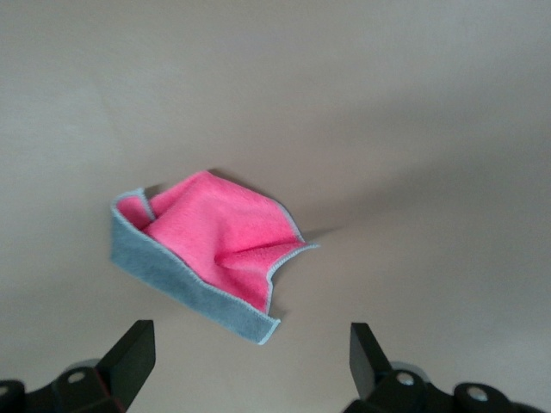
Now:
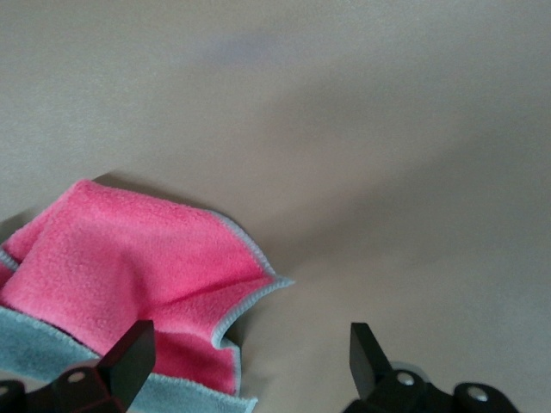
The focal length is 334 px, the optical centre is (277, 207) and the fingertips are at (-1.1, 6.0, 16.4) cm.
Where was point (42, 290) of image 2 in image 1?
[177, 231]
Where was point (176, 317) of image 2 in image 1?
[240, 260]
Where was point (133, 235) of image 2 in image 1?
[226, 207]
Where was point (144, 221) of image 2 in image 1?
[237, 200]
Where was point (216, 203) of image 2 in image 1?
[276, 195]
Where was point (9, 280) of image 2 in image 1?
[152, 223]
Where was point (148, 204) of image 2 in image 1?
[240, 190]
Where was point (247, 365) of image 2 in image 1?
[275, 300]
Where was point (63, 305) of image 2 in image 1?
[186, 241]
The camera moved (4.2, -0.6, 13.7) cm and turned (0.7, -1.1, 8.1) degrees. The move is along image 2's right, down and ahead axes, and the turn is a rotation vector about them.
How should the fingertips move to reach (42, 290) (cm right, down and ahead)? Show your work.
Same point in image 1: (177, 231)
Lens distortion: small
Without the rotation = (177, 231) rotated by (-0.7, 1.1, -8.1) degrees = (188, 248)
Parallax in x = 188 − 42 = 146 px
Pixels from centre = 188 − 277 = -89 px
Depth = (focal length × move right − pixels from centre × move ahead) / parallax = (334 × 4.2 − (-89) × 13.7) / 146 = (1402.8 − (-1219.3)) / 146 = 2622.1 / 146 = 18.0 cm
Right of the camera ≈ -12.9 cm
Down from the camera ≈ 4.5 cm
Offset = (right, down, depth) − fingertips = (-12.9, 4.5, 18.0) − (-1.1, 6.0, 16.4) = (-11.8, -1.5, 1.6) cm
Between the fingers? no
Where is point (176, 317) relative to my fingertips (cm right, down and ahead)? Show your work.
Same point in image 1: (240, 260)
Lens distortion: small
Without the rotation = (240, 260) rotated by (-0.7, 1.1, -8.1) degrees = (255, 268)
Parallax in x = 255 − 176 = 79 px
Pixels from centre = 255 − 277 = -22 px
Depth = (focal length × move right − pixels from centre × move ahead) / parallax = (334 × 4.2 − (-22) × 13.7) / 79 = (1402.8 − (-301.4)) / 79 = 1704.2 / 79 = 21.6 cm
Right of the camera = (x − centre x) × depth / focal length = (176 − 277) × 21.6 / 334 = -6.5 cm
Down from the camera = (y − centre y) × depth / focal length = (317 − 207) × 21.6 / 334 = 7.1 cm
Offset = (right, down, depth) − fingertips = (-6.5, 7.1, 21.6) − (-1.1, 6.0, 16.4) = (-5.4, 1.1, 5.2) cm
Between the fingers? no
